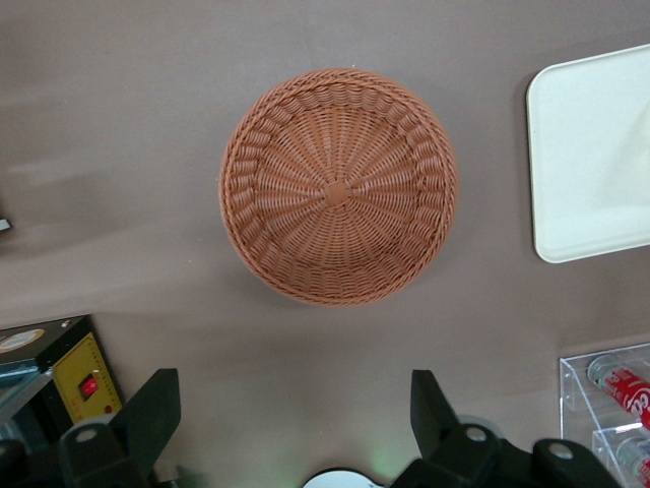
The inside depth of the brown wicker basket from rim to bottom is 0.05 m.
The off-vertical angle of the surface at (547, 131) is 89°.
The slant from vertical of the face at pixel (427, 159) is 31°.
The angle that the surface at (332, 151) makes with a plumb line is 88°.
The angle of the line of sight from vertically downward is 16°.
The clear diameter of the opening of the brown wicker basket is 0.27 m.
